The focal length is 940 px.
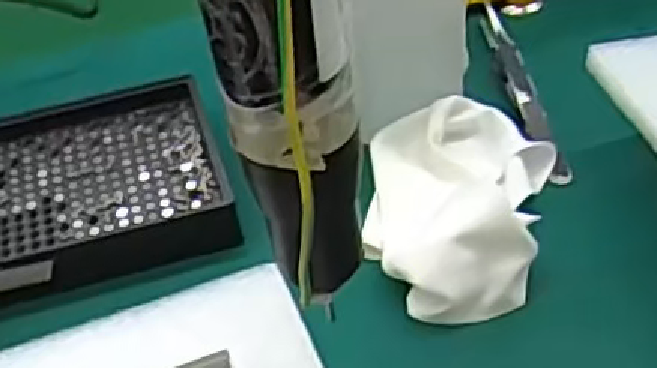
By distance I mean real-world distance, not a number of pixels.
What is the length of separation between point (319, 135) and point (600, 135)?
22.3 centimetres

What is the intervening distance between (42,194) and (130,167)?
0.038 meters

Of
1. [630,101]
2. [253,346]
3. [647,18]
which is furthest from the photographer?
[647,18]

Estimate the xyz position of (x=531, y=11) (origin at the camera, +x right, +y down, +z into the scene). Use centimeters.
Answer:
(10.5, -9.0, 49.0)

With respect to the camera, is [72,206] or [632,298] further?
[72,206]

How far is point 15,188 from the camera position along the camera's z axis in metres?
0.396

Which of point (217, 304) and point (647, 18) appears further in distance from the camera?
point (647, 18)

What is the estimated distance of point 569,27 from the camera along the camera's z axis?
1.571 feet

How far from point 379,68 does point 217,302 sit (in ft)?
0.382

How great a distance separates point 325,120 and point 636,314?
0.165 metres

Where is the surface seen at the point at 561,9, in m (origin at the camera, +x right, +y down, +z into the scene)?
(0.120, -0.089, 0.484)

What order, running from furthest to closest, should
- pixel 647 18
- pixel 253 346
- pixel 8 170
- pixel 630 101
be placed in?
pixel 647 18 > pixel 8 170 > pixel 630 101 > pixel 253 346

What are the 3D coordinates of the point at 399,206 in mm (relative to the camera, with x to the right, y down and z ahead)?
(29, 9, 380)

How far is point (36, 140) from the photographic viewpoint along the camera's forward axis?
1.366 feet

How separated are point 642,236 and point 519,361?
7.5 centimetres

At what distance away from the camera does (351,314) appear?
34.5 centimetres

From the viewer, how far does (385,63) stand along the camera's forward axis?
0.383m

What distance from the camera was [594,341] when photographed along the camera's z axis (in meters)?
0.328

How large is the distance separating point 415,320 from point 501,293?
33 mm

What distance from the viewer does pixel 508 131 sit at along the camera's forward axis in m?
0.404

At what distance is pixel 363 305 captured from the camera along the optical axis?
34.8cm

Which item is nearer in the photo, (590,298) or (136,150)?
(590,298)

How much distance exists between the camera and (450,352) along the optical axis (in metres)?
0.335
